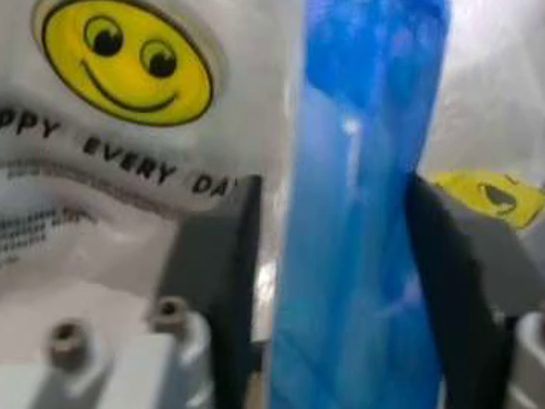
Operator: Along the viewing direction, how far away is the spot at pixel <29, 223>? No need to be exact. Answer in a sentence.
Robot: The spot at pixel <29, 223> sits about 14 inches away.
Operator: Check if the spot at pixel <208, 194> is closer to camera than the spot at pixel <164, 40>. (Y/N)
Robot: N.
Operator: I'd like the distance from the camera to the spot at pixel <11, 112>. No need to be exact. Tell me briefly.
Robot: Depth: 13 inches.
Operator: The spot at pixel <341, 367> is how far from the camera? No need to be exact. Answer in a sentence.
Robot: I'd say 5 inches.
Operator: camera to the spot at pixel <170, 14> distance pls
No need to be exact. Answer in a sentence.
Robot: That's 13 inches.
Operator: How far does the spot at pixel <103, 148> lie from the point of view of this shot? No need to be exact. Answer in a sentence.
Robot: I'd estimate 14 inches.
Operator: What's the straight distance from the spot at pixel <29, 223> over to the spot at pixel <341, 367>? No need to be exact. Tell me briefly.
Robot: Just about 12 inches.
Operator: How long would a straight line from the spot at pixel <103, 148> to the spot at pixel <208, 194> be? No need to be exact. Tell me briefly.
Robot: About 3 inches, straight-line.
